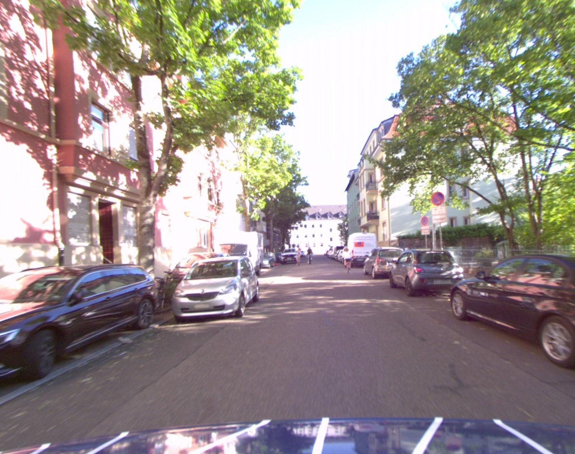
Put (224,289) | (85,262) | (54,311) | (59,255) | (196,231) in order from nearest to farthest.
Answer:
(54,311) < (224,289) < (59,255) < (85,262) < (196,231)

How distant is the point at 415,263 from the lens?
963 cm

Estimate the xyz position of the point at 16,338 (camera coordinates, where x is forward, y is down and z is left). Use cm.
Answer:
(463, 144, 340)

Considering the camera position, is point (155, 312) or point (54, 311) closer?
point (54, 311)

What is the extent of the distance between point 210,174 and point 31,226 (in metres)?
15.2

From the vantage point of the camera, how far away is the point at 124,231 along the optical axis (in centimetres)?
1486

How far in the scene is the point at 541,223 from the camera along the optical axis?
1090 centimetres

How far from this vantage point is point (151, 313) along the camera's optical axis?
7894 millimetres

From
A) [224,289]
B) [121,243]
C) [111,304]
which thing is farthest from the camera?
[121,243]

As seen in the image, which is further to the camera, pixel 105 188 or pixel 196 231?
pixel 196 231

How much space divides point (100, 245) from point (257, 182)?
13714 millimetres

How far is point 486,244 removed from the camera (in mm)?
26248

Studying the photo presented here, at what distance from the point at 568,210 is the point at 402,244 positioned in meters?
19.2

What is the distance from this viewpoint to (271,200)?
133ft

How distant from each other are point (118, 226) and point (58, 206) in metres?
3.11

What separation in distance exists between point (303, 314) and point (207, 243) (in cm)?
1796

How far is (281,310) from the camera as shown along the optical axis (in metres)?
9.26

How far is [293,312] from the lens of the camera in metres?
8.82

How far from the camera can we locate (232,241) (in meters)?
20.0

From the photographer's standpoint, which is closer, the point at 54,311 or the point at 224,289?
the point at 54,311

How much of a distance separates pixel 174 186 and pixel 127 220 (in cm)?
523

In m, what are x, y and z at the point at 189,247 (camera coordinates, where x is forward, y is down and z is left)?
(21.79, 1.34, 5.93)

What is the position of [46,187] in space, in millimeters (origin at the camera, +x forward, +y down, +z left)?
(10718, -1103, 6854)
